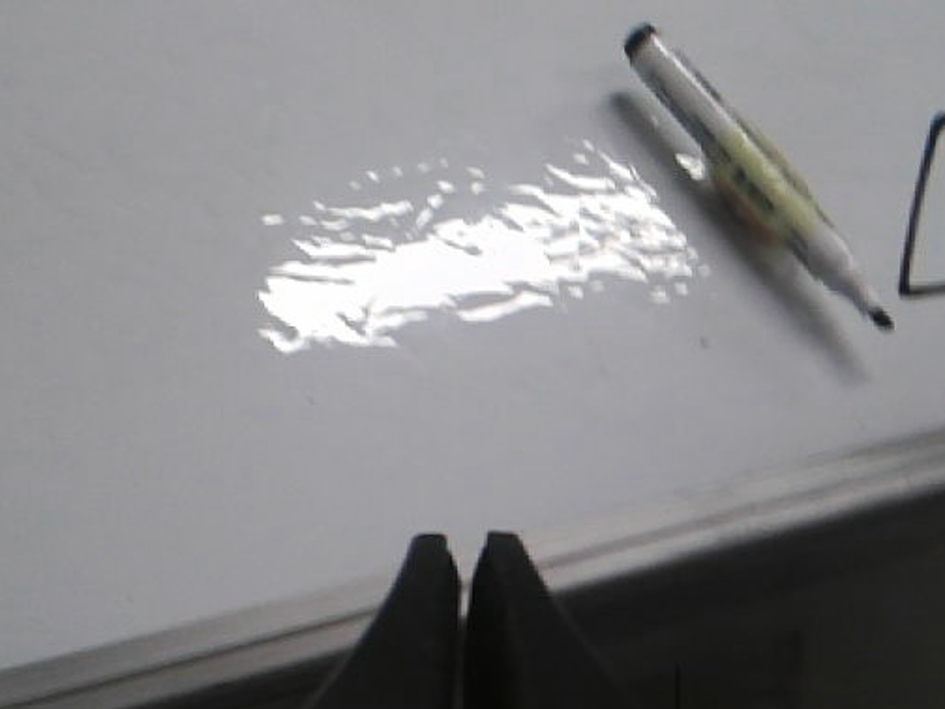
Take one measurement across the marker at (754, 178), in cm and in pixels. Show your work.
Physical size: about 12.2 cm
Edge pixels: (624, 48), (880, 304)
Size in the image = sqrt((880 - 624)^2 + (304 - 48)^2) = 362 px
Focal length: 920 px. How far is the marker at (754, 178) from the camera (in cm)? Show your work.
Distance = focal length * physical size / size in the image = 920 * 12.2 / 362 = 31.0 cm
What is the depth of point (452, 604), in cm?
9.2
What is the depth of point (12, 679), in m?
0.238
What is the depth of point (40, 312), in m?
0.282
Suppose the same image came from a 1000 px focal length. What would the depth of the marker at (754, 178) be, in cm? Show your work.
Distance = focal length * physical size / size in the image = 1000 * 12.2 / 362 = 33.7 cm
